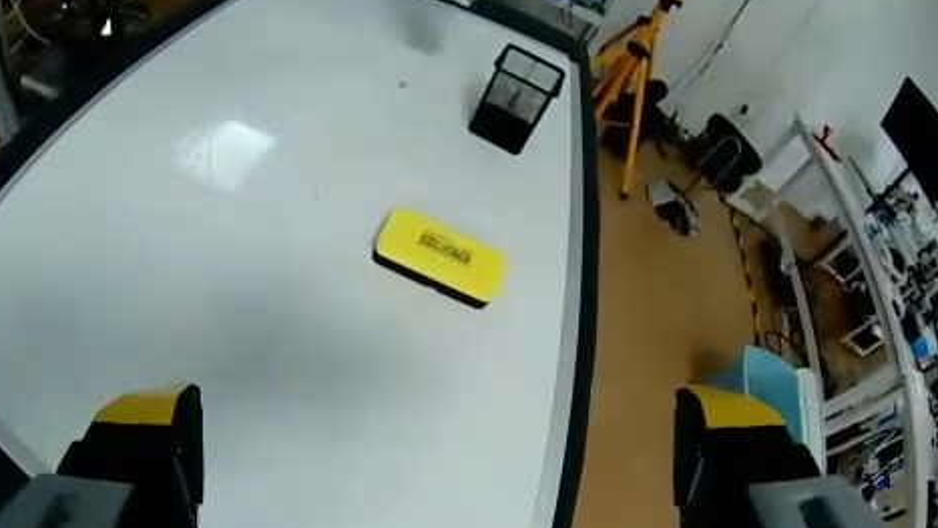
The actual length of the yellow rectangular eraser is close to 4.3 inches.
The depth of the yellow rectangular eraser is 13.8 inches.
